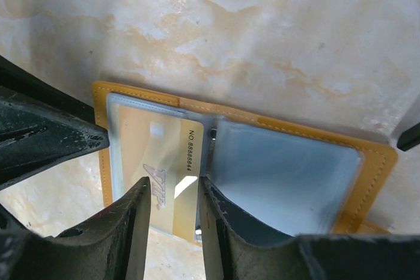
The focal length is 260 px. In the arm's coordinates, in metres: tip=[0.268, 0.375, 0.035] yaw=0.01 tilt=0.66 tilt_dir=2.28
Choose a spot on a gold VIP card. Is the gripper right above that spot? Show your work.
Gold VIP card: at (167, 163)
Where the gripper would land: (180, 175)
Error right in the image ≈ -0.009 m
Error up in the image ≈ 0.006 m
Image right, in the arm's axes = (cos(yaw), sin(yaw)) = (cos(0.01), sin(0.01)) = (1.000, 0.010)
Image up, in the arm's axes = (-sin(yaw), cos(yaw)) = (-0.010, 1.000)
Move = error right * image right + error up * image up = -0.009 * (1.000, 0.010) + 0.006 * (-0.010, 1.000) = (-0.009, 0.006) m
Goal = tip + move = (0.268, 0.375) + (-0.009, 0.006) = (0.259, 0.381) m
Distance to move = sqrt((-0.009)^2 + 0.006^2) = 0.011 m
Lined up (within 0.02 m)? 0.011 < 0.02, so yes
